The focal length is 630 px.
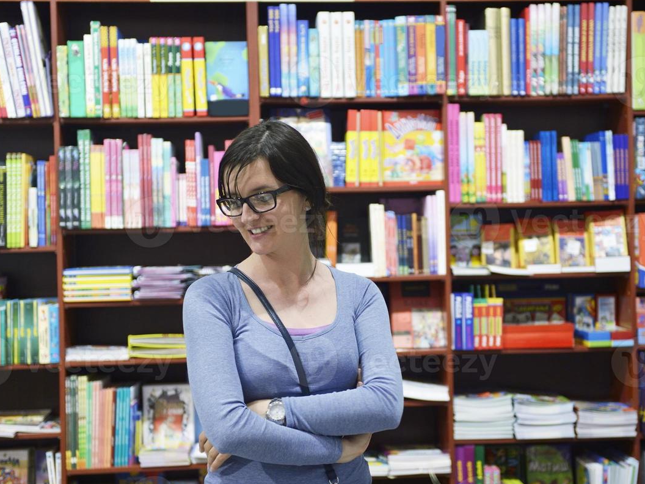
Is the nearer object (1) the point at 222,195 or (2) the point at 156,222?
(1) the point at 222,195

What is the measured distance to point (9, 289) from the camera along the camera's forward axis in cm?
296

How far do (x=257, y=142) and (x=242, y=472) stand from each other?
68 centimetres

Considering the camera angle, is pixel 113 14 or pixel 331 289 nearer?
pixel 331 289

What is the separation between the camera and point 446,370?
268cm

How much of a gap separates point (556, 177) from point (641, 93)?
524 millimetres

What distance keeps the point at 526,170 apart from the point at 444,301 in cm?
68

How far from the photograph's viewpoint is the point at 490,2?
9.36 feet

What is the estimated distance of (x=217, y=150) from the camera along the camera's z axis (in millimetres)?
2952

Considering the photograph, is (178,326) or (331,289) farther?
(178,326)

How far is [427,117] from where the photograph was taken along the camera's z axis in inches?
108

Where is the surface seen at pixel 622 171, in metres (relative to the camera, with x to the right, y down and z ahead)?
(1.32, -0.31, 2.68)

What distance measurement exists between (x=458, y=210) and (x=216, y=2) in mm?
1416

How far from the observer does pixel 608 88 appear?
269 cm

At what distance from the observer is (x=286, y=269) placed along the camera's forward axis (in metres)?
1.41

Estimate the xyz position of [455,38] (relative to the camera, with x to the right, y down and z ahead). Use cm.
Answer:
(58, -88, 268)

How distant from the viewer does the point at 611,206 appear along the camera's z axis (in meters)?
2.82

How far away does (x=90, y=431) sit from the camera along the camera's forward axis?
2.67 m

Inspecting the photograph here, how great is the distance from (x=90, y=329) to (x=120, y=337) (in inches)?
5.6

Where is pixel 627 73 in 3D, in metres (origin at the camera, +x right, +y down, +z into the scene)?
(1.34, -0.74, 2.69)

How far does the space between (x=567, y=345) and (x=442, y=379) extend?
22.4 inches
